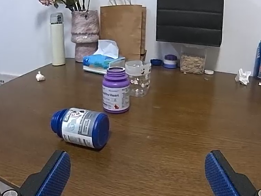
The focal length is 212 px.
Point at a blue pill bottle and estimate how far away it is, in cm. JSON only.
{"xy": [81, 127], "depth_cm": 33.2}
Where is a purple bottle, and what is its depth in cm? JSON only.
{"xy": [116, 90], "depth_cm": 46.2}
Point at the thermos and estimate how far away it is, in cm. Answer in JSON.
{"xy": [57, 40], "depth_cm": 85.5}
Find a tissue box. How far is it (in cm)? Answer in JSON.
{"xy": [103, 61], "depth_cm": 75.1}
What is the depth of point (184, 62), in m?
0.822
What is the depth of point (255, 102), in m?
0.573
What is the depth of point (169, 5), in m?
0.739
